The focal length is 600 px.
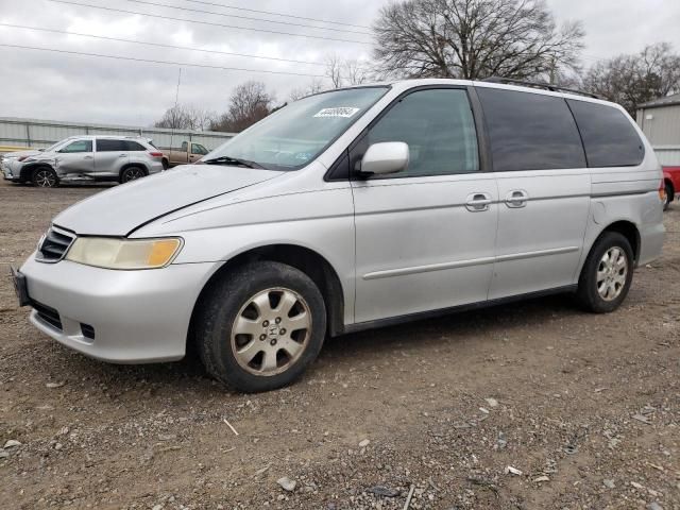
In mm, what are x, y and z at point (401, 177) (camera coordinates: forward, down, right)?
(3479, -450, 357)

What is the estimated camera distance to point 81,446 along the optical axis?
8.52 feet

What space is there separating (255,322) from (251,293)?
0.16 meters

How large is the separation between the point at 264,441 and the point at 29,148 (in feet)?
99.1

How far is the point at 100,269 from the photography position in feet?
9.19

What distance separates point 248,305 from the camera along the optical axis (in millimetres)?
2994

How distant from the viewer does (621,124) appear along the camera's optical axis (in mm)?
4910

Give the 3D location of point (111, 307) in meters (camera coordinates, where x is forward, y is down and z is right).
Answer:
(2.71, 0.24, -1.04)

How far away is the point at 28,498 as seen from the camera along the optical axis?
2223 mm

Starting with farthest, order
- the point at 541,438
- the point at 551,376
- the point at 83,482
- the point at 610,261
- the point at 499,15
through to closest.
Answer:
1. the point at 499,15
2. the point at 610,261
3. the point at 551,376
4. the point at 541,438
5. the point at 83,482

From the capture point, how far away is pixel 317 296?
10.5ft

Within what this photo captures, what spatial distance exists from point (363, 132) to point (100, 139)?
16.2 meters

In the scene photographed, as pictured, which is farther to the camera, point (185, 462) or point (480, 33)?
point (480, 33)

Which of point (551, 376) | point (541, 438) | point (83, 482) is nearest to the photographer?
point (83, 482)

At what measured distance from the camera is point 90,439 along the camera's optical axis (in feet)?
8.72

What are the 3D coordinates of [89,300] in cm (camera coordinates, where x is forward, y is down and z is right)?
(274, 21, -115)

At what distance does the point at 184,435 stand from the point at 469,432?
1.32m

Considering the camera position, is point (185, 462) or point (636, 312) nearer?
point (185, 462)

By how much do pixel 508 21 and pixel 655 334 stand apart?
38.9 meters

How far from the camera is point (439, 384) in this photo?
3.35 m

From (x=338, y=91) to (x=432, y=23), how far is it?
38726mm

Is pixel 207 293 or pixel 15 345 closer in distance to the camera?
pixel 207 293

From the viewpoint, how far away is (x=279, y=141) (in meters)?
3.72
